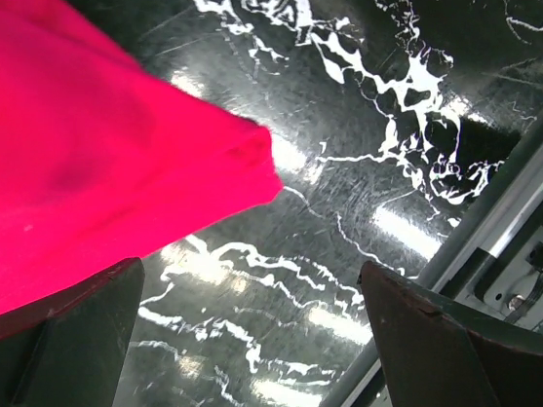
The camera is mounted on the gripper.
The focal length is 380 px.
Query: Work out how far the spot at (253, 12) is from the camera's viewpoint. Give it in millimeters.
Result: around 181 mm
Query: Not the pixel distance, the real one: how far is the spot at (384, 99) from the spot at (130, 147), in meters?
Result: around 0.140 m
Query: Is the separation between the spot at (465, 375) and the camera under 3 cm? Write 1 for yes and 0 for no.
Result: 0
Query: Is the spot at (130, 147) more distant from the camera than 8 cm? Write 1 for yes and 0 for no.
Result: 1
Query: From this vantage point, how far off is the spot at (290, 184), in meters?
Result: around 0.216 m
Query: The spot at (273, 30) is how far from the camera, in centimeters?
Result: around 18.6 cm
